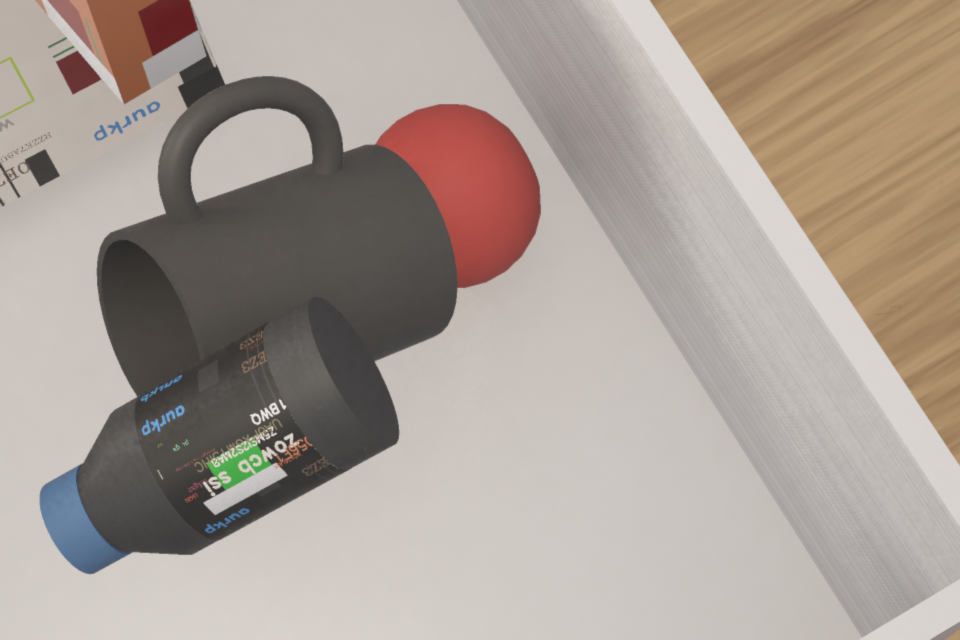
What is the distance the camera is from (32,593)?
2.323 feet

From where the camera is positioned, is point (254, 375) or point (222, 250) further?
point (222, 250)

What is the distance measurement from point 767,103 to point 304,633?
0.256 meters

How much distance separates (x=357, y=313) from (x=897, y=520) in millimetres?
174

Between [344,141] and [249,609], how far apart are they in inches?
6.83

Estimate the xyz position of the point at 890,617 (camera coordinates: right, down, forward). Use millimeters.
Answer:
(130, 94, 655)

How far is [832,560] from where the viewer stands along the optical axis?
0.685 metres

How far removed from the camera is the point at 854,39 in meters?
0.771

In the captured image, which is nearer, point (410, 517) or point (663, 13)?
point (410, 517)

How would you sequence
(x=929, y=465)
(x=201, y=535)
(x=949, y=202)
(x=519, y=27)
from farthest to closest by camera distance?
(x=949, y=202) > (x=519, y=27) > (x=201, y=535) > (x=929, y=465)

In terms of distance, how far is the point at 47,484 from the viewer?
1.979 feet

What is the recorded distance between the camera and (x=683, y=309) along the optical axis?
697 mm

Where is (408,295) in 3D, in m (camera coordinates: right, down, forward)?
(-0.022, -0.008, 0.649)

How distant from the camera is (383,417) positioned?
0.590 meters

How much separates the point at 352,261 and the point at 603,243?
137 mm

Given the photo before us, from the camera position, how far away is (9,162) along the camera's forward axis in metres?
0.723

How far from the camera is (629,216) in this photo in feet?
2.294
